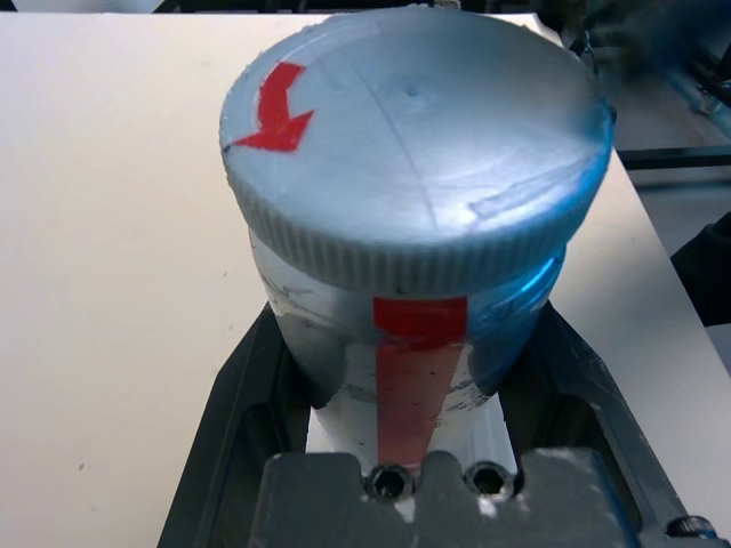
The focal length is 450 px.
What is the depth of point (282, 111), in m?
0.067
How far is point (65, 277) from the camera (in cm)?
26.6
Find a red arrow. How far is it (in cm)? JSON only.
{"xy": [280, 134], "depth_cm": 6.5}
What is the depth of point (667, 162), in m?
1.346
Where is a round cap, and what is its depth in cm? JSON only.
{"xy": [417, 151], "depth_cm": 6.2}
